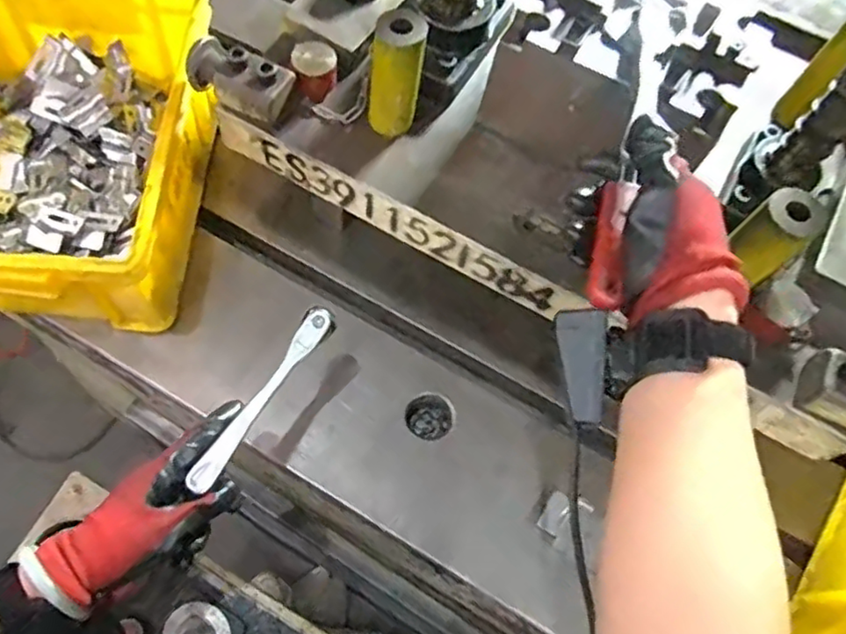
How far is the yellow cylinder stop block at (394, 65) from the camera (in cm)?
51.5
